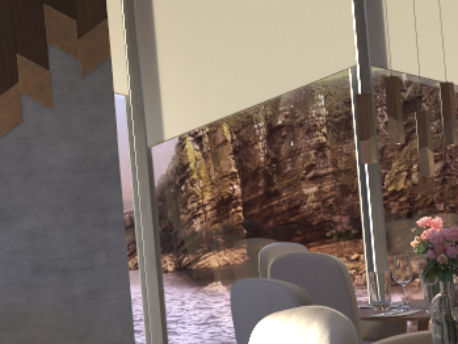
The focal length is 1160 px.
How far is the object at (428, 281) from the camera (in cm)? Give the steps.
Endpoints: (421, 256), (430, 305)
True span ≈ 22.3 cm
Span in pixels = √((430 - 421)² + (305 - 256)²) = 50 px
Depth = focal length · true span / span in pixels = 1160 · 22.3 / 50 = 517.4 cm
